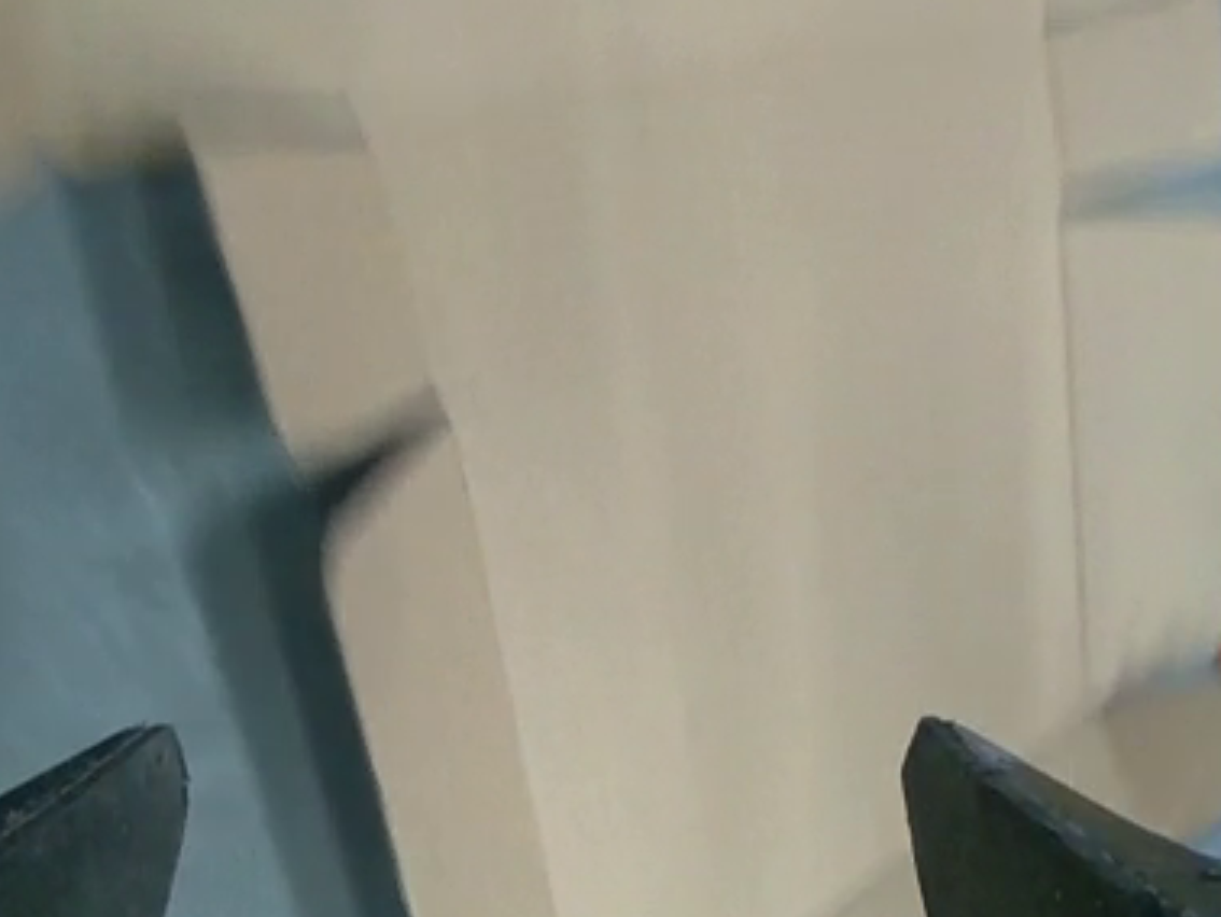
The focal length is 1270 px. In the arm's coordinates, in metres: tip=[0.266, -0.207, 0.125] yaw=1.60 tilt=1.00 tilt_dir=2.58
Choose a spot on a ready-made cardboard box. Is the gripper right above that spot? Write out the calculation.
Ready-made cardboard box: at (676, 146)
Going straight down, the gripper lands at: (159, 655)
Gap right in the picture: about 0.130 m
Gap up in the picture: about 0.109 m
Picture right, in the arm's axes = (cos(yaw), sin(yaw)) = (cos(1.60), sin(1.60)) = (-0.029, 1.000)
Picture up, in the arm's axes = (-sin(yaw), cos(yaw)) = (-1.000, -0.029)
Move = gap right * picture right + gap up * picture up = 0.130 * (-0.029, 1.000) + 0.109 * (-1.000, -0.029) = (-0.113, 0.127) m
New position = tip + move = (0.266, -0.207) + (-0.113, 0.127) = (0.153, -0.080) m
Distance to move = sqrt((-0.113)^2 + 0.127^2) = 0.170 m
Lined up (within 0.02 m)? 0.170 >= 0.02, so no
